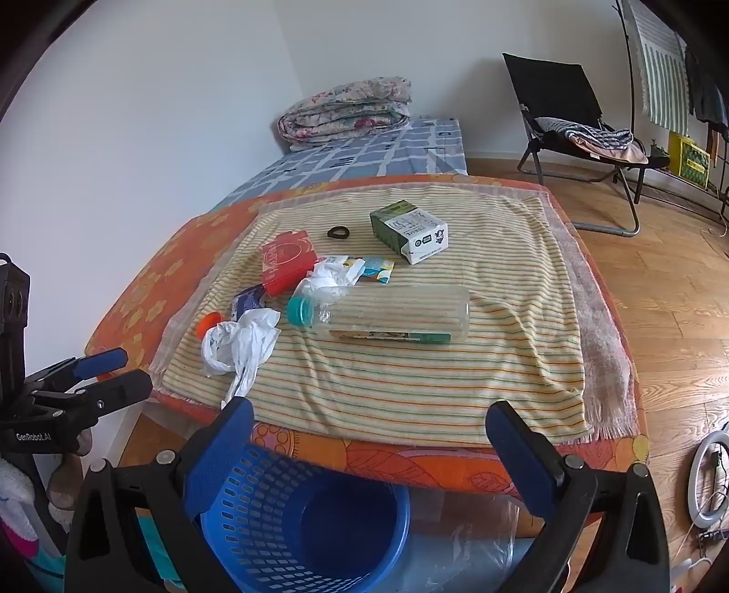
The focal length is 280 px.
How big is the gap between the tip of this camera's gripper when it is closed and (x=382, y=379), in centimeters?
14.0

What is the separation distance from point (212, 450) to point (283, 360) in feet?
0.776

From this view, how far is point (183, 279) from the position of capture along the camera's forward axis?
53.4 cm

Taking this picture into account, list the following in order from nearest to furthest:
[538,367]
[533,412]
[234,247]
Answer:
1. [533,412]
2. [538,367]
3. [234,247]

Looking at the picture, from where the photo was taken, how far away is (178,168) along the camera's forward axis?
0.798 meters

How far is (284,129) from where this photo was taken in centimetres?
126.3

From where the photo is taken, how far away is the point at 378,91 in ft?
3.396

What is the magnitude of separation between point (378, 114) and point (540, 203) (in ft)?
3.802

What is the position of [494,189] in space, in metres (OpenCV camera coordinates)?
(0.258, -0.259, 0.487)

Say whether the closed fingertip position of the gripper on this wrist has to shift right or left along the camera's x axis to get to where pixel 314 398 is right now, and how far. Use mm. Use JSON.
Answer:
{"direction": "left", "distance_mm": 54}

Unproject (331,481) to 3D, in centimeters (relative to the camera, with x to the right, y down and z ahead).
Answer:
(-6.8, 30.7, 45.9)

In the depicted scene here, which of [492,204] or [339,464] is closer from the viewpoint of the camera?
[339,464]

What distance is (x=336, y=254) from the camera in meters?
0.420

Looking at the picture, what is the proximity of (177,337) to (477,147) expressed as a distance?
1934 millimetres

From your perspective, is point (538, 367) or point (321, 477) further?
point (321, 477)

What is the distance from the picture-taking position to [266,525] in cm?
33.3

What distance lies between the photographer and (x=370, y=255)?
1.310 ft

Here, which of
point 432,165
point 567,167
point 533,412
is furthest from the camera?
point 567,167

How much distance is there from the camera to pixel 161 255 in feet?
2.415

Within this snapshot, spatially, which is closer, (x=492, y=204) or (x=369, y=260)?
(x=369, y=260)

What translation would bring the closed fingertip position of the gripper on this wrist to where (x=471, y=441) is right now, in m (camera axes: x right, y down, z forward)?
(0.086, 0.068, 0.079)

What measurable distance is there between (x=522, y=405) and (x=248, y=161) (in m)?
1.470

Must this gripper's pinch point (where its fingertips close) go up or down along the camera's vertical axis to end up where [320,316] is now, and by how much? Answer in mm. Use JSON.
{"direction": "up", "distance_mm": 37}

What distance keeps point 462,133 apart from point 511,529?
77.94 inches

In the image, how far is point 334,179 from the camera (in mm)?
797

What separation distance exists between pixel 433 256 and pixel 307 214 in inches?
11.85

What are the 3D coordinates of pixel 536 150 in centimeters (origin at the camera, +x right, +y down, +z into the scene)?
(72.1, -71.3, 88.2)
